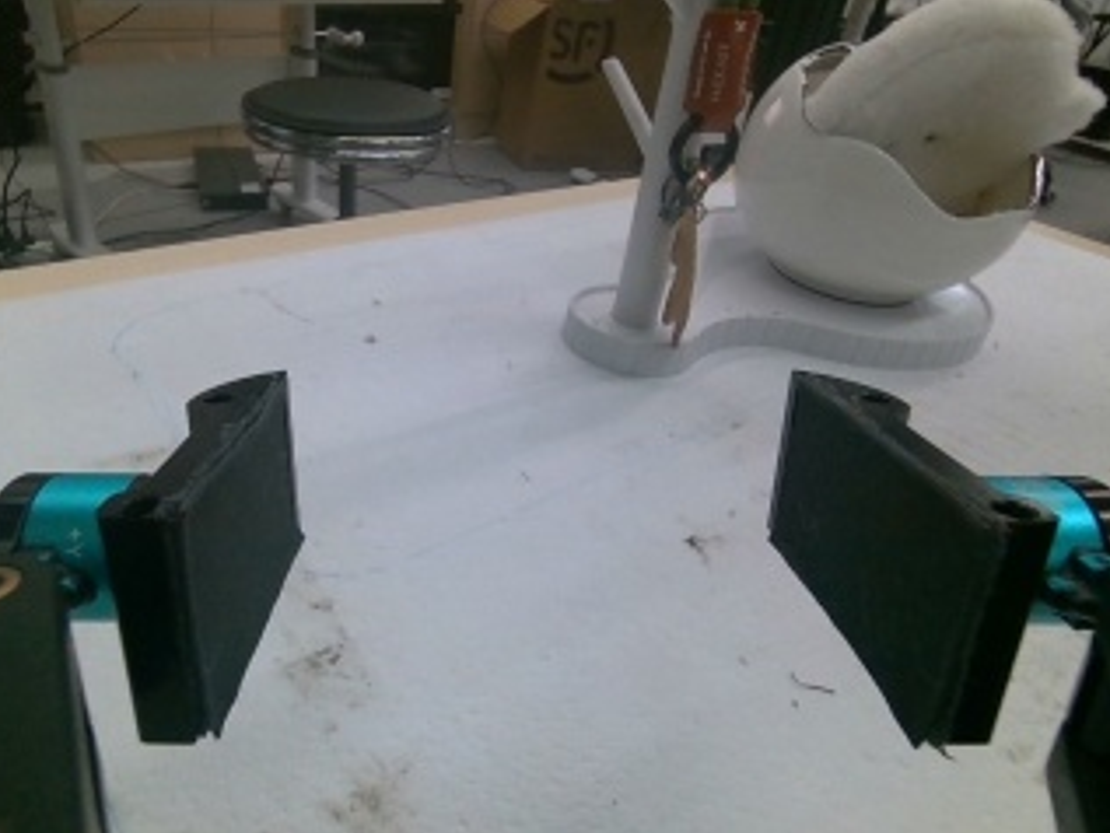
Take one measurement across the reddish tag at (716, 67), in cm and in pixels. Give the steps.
Physical span ≈ 1.9 cm
Endpoints: (691, 62), (746, 74)
Span in the image = √((746 − 691)² + (74 − 62)²) = 56 px
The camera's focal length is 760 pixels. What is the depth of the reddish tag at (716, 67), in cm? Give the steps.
Depth = focal length × physical span / span in the image = 760 × 1.9 / 56 = 25.8 cm
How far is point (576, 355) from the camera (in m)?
0.327
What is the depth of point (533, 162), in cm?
266.7
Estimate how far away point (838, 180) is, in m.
0.327
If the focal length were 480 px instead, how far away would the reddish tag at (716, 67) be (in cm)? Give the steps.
Depth = focal length × physical span / span in the image = 480 × 1.9 / 56 = 16.3 cm
